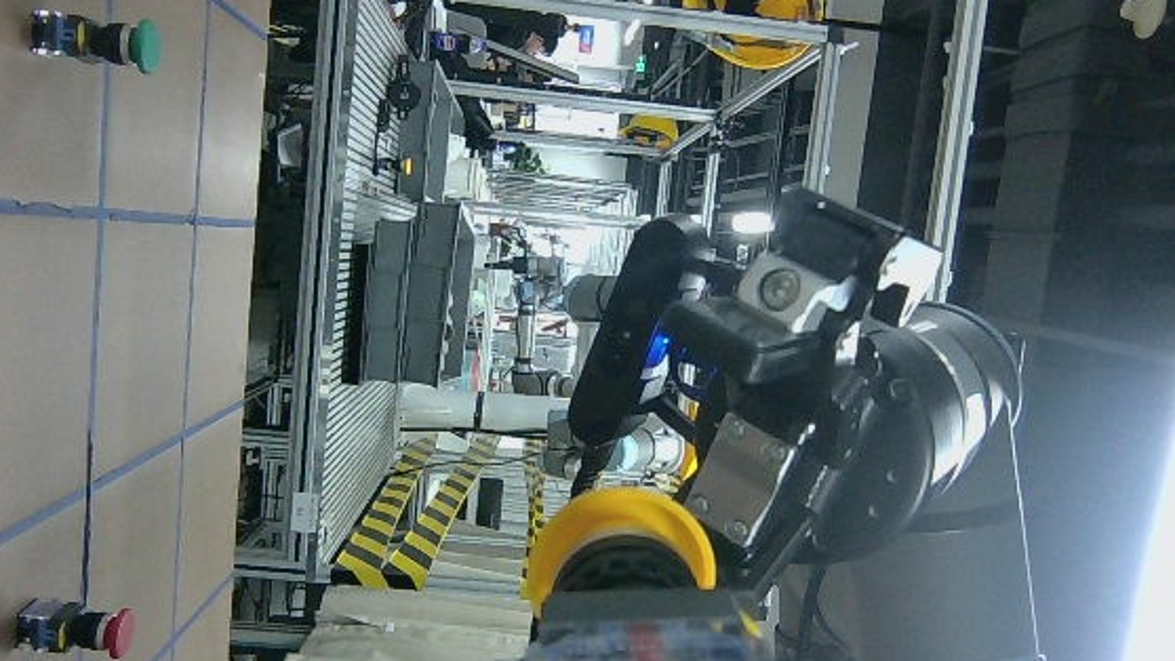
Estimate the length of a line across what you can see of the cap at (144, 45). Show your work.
True size ~ 3.6 cm
Edge pixels: (144, 19), (144, 72)
Size in pixels = 72 - 19 = 53 px
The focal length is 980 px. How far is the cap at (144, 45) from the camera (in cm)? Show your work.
Depth = focal length * true size / size in pixels = 980 * 3.6 / 53 = 66.6 cm
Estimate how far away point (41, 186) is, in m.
0.721
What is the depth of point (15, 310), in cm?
70.5
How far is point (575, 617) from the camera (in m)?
0.157
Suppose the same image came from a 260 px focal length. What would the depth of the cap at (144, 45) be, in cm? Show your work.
Depth = focal length * true size / size in pixels = 260 * 3.6 / 53 = 17.7 cm
